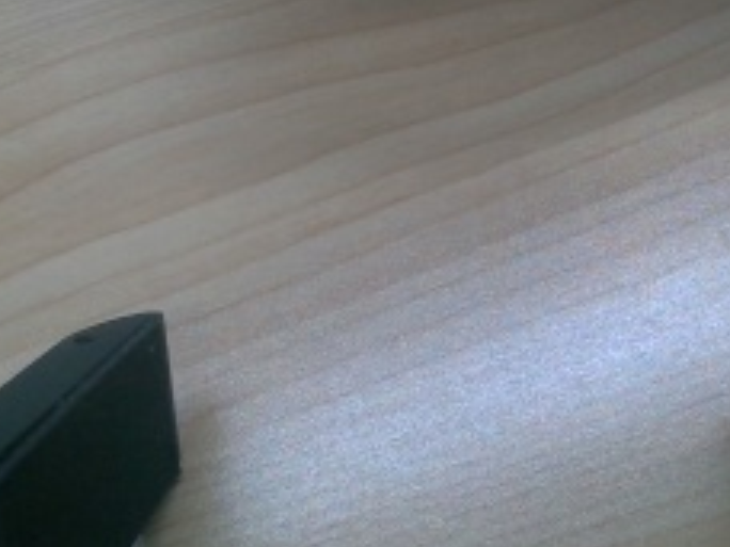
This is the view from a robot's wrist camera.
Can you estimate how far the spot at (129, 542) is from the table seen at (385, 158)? 9.5 cm
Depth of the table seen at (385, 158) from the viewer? 15.4 cm
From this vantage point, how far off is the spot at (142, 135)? 16.3 cm
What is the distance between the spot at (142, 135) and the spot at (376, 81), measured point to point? 5.5 cm
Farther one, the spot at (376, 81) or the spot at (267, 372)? the spot at (376, 81)
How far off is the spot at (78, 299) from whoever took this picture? 14.2 cm
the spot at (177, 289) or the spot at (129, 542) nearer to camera the spot at (129, 542)
